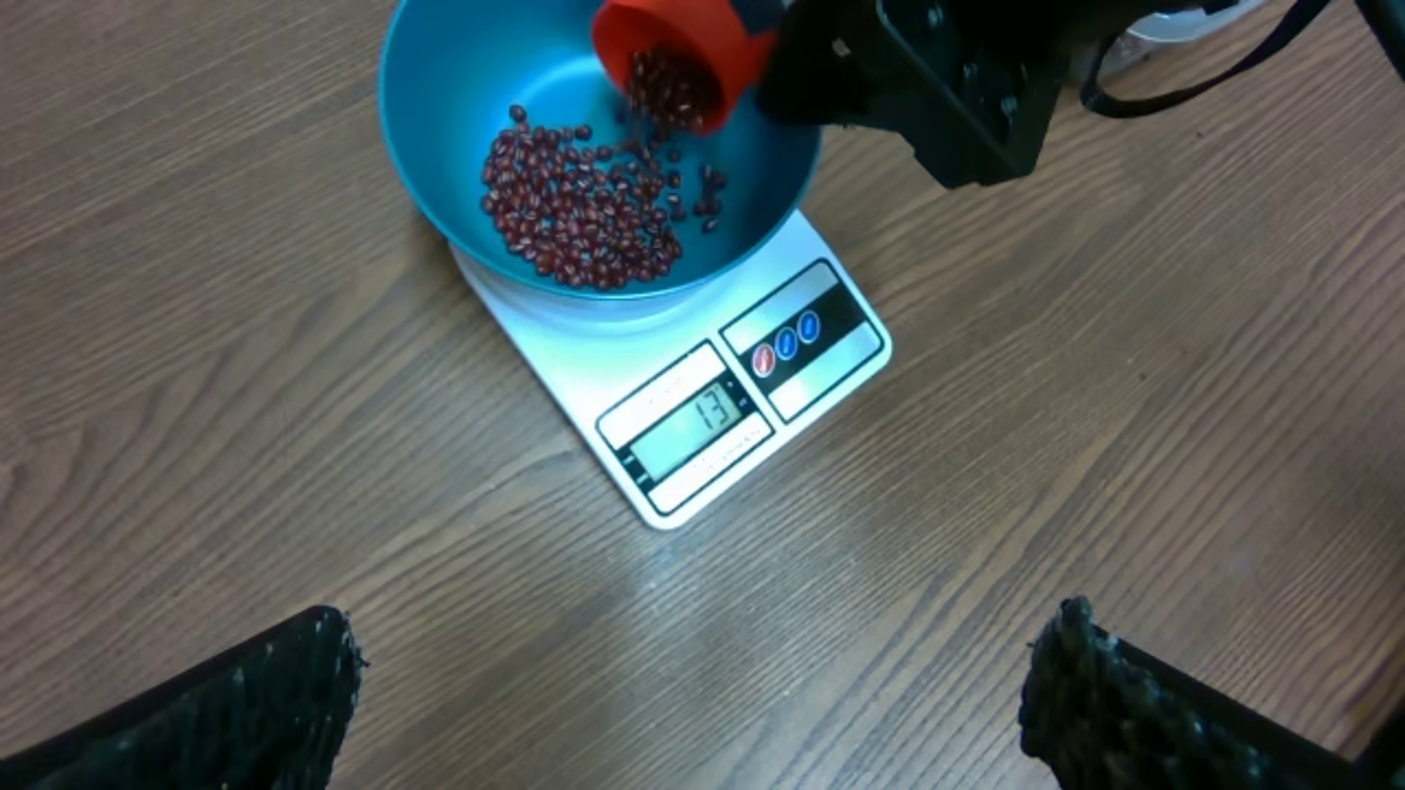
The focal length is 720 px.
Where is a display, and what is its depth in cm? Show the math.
Location: (710, 413)
Opposite edges: (643, 464), (730, 397)
Size in pixels = sqrt((730 - 643)**2 + (464 - 397)**2) = 110 px
Physical size ~ 5.1 cm
Distance = focal length * physical size / size in pixels = 720 * 5.1 / 110 = 33.4 cm
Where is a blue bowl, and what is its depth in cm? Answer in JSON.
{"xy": [479, 55], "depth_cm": 30.4}
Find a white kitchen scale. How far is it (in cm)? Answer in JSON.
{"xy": [690, 376], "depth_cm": 33.1}
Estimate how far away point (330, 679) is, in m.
0.089
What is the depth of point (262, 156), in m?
0.346
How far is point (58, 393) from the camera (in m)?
0.312
